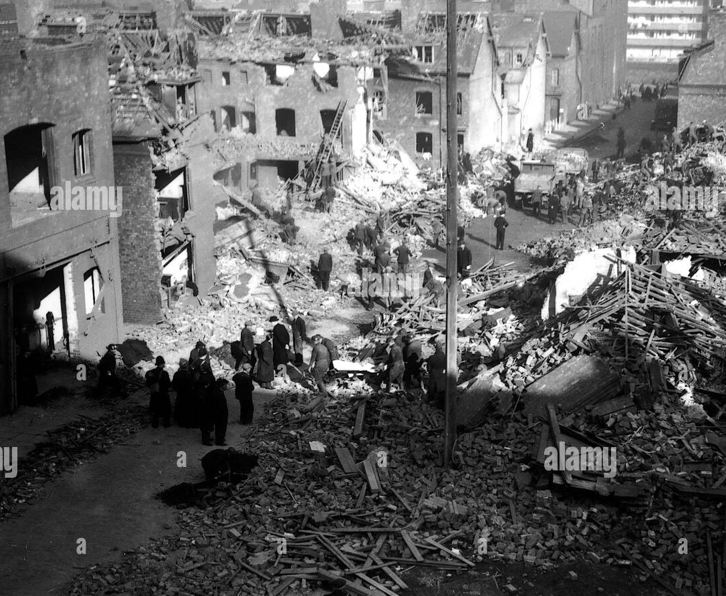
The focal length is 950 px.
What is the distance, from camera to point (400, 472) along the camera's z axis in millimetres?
17894

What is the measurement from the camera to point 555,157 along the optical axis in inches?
2009

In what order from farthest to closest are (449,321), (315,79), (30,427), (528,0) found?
(528,0) > (315,79) > (30,427) > (449,321)

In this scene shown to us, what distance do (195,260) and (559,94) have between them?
4624 cm

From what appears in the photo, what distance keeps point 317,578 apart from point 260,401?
29.3 feet

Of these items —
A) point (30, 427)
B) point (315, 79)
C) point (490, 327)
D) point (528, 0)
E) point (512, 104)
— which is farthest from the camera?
point (528, 0)

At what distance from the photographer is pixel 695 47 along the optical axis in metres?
56.5

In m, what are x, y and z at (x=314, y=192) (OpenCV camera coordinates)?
(-2.15, -4.71, 42.47)

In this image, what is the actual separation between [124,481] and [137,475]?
339 mm

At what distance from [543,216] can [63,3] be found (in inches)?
1243

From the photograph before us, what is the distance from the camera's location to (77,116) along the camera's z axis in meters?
24.9

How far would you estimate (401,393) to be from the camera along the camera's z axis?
2154 centimetres

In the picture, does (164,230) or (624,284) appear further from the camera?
(164,230)

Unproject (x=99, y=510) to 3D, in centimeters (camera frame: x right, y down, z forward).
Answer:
(-479, 386, 1736)

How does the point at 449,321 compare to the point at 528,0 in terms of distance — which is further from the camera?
the point at 528,0

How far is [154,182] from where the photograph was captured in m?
28.1

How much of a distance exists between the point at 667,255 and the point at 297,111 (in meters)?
23.8

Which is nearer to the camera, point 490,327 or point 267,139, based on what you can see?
point 490,327

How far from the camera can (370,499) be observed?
55.6ft

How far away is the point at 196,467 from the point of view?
19.3m

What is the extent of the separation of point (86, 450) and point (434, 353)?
8394mm

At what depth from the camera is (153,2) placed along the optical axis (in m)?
49.5

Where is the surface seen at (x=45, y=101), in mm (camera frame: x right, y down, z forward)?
(-7695, -4758, 23381)
